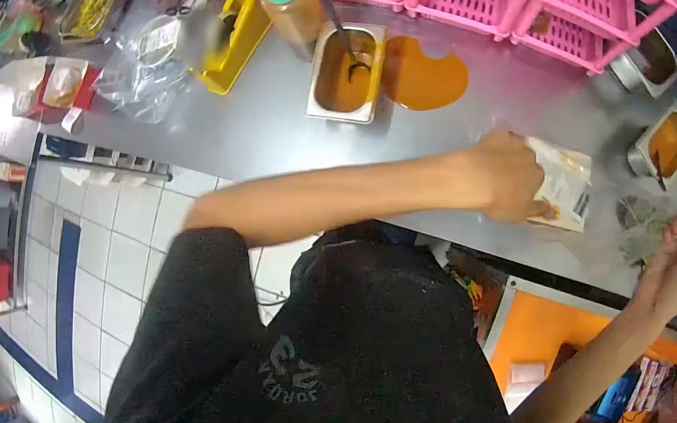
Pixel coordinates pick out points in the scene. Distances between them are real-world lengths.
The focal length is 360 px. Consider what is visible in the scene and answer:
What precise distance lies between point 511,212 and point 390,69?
0.427 m

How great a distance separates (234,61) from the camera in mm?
643

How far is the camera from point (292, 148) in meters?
0.684

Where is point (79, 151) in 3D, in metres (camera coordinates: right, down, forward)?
(-0.996, -0.251, 1.124)

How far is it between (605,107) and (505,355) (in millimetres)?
547

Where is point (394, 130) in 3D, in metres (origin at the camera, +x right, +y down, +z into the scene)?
(0.102, -0.147, 0.644)

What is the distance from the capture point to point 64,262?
68.47 inches

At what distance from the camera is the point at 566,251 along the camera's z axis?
54.4cm

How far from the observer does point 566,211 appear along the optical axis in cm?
40.9

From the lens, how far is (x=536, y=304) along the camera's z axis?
1.887 ft

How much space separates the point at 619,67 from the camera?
20.76 inches

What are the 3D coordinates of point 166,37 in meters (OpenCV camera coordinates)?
(-0.358, -0.369, 0.631)

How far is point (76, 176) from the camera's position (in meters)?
1.151

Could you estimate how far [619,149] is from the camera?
1.825 feet

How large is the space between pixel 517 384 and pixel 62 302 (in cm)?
240.7
